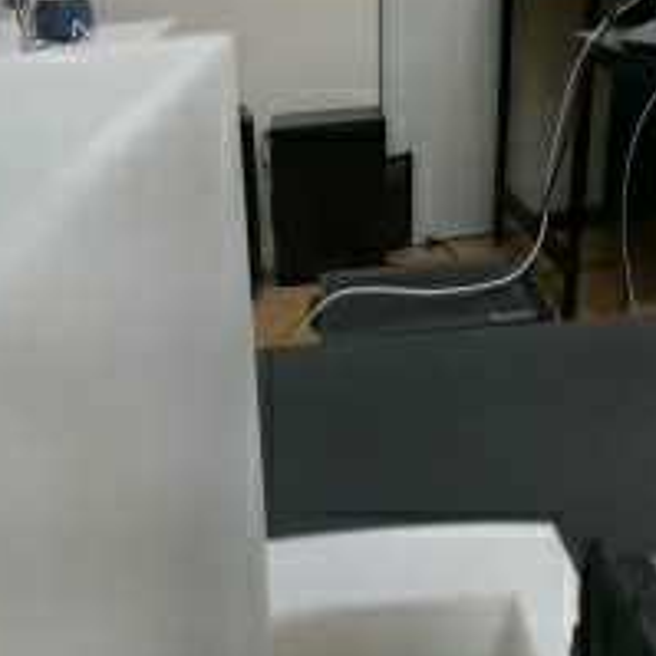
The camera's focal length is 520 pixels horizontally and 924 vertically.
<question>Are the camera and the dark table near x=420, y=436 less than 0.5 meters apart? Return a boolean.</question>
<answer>true</answer>
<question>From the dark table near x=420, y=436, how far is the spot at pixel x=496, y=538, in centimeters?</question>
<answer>I'd say 9.2 centimeters.</answer>
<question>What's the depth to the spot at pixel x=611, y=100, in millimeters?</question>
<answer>2426 millimeters.</answer>
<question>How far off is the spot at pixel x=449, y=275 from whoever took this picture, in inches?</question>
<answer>The depth is 43.6 inches.</answer>
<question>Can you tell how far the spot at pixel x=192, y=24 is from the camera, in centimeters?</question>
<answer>The depth is 252.1 centimeters.</answer>
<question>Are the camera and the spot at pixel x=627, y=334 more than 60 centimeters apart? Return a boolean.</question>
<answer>false</answer>
